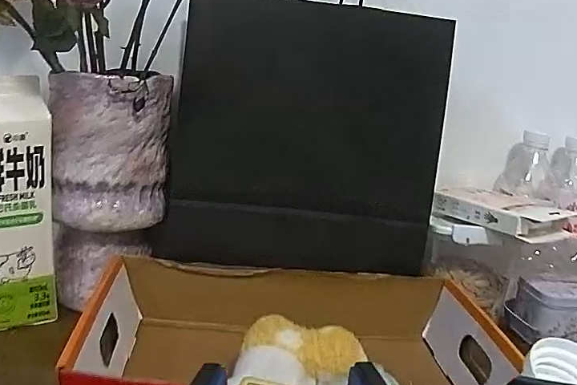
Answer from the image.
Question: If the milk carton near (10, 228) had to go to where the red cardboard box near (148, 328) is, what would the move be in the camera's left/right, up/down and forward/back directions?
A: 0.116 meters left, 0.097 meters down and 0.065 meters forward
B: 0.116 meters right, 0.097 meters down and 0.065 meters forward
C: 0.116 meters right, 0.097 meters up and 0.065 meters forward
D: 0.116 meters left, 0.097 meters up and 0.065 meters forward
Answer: B: 0.116 meters right, 0.097 meters down and 0.065 meters forward

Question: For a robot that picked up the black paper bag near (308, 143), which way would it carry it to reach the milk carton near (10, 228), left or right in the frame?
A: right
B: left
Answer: B: left

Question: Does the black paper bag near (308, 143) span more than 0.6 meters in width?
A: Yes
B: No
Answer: B: No

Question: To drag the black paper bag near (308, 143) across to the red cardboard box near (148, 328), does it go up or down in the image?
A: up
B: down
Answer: B: down

